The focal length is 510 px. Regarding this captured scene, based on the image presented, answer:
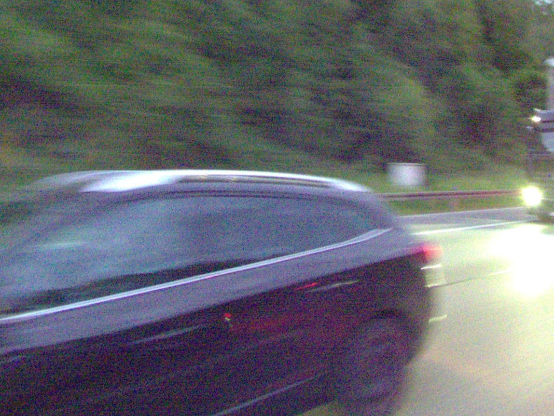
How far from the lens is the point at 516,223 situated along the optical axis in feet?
49.8

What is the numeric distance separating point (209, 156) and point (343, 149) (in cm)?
938

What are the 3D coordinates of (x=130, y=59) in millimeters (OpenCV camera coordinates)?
(-6578, -6478, 23523)

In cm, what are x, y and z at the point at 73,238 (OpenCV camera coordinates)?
(-131, 18, 347)

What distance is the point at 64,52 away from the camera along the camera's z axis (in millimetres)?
23329

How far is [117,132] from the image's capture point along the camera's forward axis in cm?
2074

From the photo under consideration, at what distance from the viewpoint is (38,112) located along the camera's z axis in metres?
21.8

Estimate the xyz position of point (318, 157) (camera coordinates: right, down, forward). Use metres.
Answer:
(2.47, -2.89, 30.03)

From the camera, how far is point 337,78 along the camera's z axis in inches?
1403

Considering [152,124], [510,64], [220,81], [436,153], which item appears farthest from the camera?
[510,64]

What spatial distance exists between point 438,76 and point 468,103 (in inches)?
253

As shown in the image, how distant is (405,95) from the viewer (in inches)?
1138

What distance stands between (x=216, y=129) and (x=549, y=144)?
1424 centimetres

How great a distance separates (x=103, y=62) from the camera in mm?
22741

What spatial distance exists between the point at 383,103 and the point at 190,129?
11.7 metres

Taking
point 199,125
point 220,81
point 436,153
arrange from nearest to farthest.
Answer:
1. point 199,125
2. point 220,81
3. point 436,153

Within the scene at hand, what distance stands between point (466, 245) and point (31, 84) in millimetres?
18450

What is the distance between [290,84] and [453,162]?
1293 centimetres

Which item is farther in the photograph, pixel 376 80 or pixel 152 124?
pixel 376 80

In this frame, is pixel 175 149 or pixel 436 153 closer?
pixel 175 149

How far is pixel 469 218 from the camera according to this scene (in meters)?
16.8

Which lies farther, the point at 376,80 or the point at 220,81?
the point at 376,80

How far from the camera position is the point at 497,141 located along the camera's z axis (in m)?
42.4
